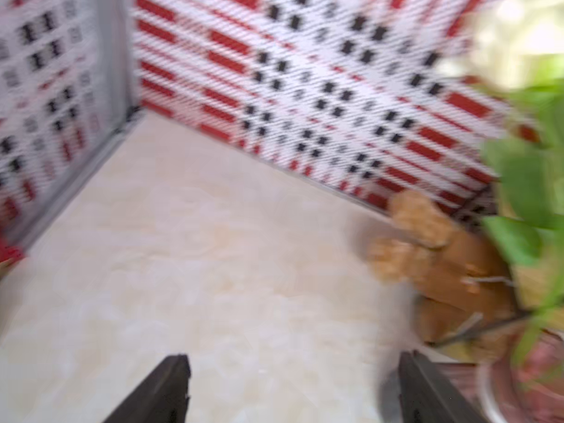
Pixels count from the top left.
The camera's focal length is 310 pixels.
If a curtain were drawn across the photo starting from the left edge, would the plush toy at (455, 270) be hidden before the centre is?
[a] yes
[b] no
b
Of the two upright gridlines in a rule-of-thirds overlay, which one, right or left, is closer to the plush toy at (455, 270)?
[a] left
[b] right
b
